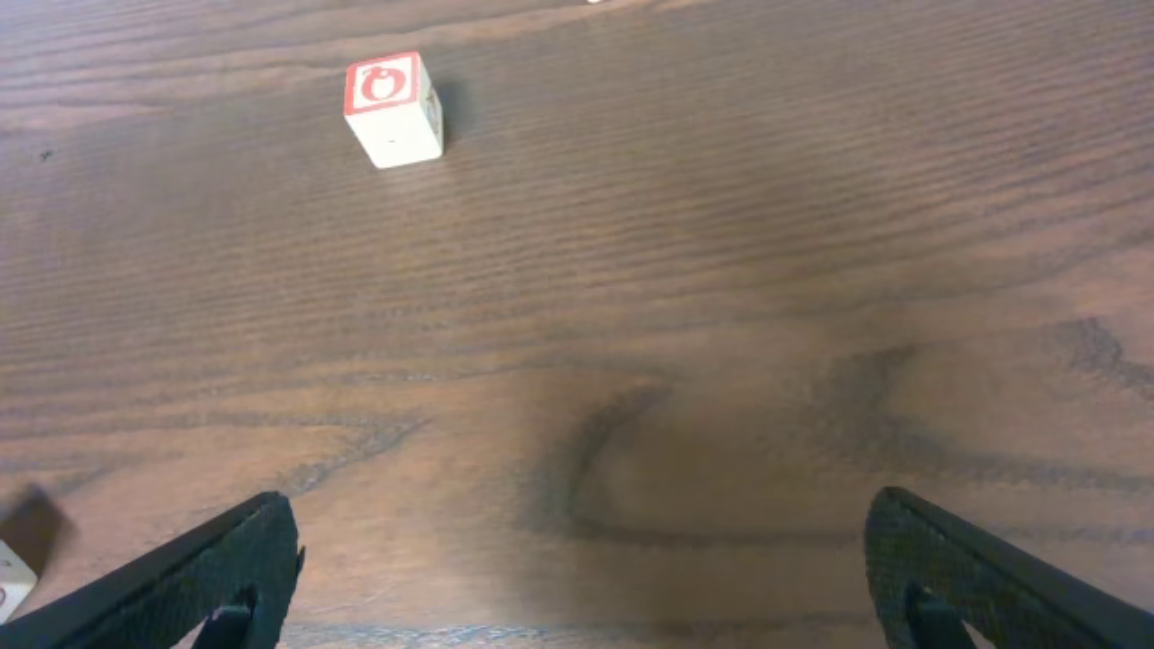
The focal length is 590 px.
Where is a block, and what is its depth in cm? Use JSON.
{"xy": [393, 118], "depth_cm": 22.6}
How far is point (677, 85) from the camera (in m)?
0.25
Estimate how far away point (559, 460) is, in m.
0.18
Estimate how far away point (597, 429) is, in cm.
18.6
